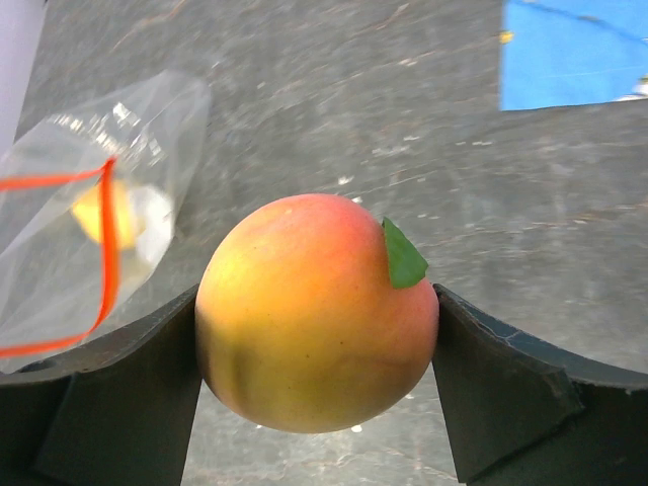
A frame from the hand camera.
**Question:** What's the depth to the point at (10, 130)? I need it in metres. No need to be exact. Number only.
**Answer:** 0.64

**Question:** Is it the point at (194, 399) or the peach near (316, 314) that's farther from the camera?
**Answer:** point at (194, 399)

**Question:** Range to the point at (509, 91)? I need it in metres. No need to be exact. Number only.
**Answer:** 0.33

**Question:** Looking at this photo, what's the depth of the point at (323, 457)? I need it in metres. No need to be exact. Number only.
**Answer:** 0.35

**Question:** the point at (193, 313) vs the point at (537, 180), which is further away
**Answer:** point at (537, 180)

